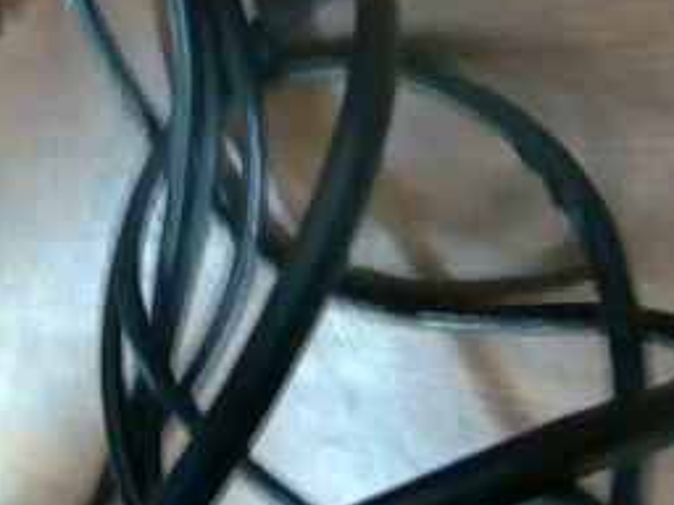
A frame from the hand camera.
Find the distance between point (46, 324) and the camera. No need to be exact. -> approx. 29 cm
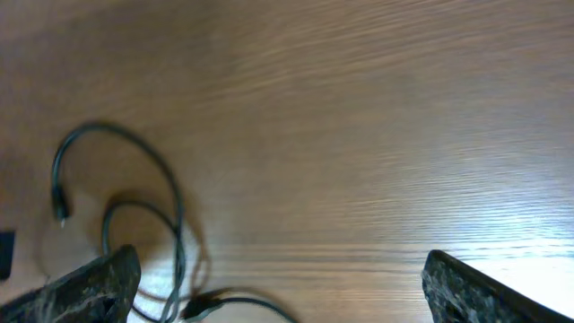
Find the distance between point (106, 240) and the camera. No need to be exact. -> approx. 33 cm
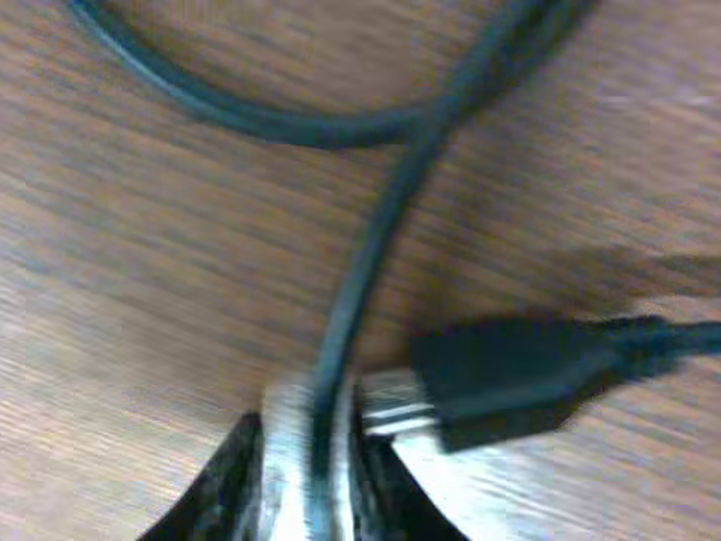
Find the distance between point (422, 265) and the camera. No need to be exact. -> approx. 10 cm
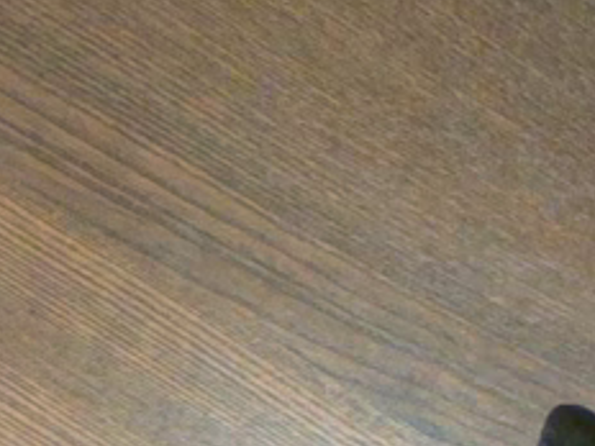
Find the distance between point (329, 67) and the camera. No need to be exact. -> approx. 27 cm
